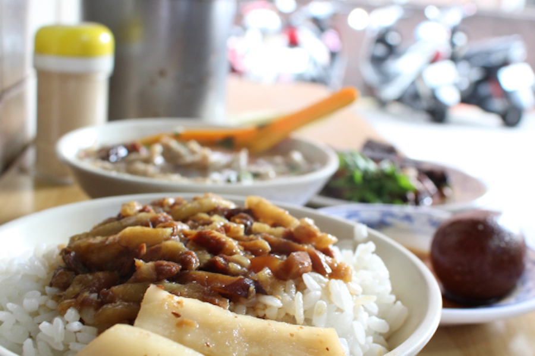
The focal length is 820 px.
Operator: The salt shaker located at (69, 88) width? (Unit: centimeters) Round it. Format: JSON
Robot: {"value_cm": 4}
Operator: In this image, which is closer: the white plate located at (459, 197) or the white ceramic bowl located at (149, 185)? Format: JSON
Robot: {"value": "white ceramic bowl"}
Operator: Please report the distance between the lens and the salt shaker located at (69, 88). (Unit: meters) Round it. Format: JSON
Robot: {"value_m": 0.49}
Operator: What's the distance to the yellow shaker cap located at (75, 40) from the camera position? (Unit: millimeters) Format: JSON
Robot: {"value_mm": 475}
